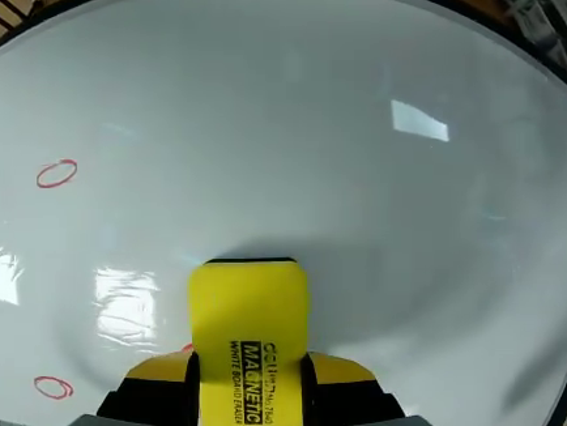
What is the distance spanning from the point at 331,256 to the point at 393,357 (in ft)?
0.23

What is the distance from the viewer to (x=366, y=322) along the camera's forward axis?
0.13 meters

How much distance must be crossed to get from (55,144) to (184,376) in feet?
0.54

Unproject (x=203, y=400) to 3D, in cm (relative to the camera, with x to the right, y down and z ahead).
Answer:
(-3.3, 8.1, 9.6)

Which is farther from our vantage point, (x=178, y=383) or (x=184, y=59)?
(x=184, y=59)

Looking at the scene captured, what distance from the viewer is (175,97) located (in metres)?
0.14

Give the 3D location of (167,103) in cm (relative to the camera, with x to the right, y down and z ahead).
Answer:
(-6.2, -6.2, 13.5)

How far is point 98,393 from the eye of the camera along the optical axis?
0.397 ft

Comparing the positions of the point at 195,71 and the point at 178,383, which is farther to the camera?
the point at 195,71

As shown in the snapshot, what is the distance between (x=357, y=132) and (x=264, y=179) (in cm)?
5.6

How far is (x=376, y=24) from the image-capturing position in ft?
0.48

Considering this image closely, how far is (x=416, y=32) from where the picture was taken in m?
0.15

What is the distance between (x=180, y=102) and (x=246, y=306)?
0.365 ft

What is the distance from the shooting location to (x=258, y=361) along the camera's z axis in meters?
0.10

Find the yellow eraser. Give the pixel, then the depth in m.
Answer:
[247, 310], 0.104 m

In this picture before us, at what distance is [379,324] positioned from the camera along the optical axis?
0.437ft

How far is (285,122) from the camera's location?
138 millimetres
